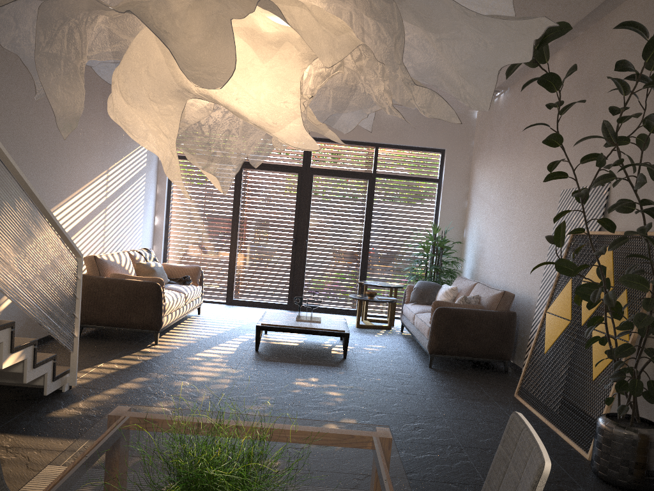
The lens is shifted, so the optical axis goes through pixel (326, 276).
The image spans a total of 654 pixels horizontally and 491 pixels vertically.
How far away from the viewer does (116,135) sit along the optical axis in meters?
7.34

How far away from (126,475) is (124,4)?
1177 mm

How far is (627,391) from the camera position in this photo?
12.3ft

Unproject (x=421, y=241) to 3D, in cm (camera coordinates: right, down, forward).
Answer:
(160, -60, 962)

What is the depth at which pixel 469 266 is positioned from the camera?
29.3ft

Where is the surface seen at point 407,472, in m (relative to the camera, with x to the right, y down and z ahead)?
(0.48, 1.18, 3.41)

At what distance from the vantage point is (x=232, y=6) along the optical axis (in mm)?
781

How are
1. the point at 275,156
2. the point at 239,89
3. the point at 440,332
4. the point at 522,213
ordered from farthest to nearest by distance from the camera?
the point at 275,156 > the point at 522,213 > the point at 440,332 > the point at 239,89

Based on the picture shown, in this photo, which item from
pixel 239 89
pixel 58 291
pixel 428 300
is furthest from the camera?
pixel 428 300

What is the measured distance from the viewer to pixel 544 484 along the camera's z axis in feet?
4.29

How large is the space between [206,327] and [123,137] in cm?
279

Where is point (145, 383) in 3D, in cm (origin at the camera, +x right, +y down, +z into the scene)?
(-152, 89, 474)

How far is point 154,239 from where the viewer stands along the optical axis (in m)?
9.40

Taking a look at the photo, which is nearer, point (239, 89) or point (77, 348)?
point (239, 89)

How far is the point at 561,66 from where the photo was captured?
6006 millimetres

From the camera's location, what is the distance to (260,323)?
6383 millimetres

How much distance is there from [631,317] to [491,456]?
1.27 meters

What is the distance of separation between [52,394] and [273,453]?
3.17 metres

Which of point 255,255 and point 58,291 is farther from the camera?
point 255,255

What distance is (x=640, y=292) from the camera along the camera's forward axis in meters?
3.92

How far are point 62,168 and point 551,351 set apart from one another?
5223 mm

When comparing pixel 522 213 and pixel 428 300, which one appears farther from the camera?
pixel 428 300

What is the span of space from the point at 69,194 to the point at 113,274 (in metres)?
0.98
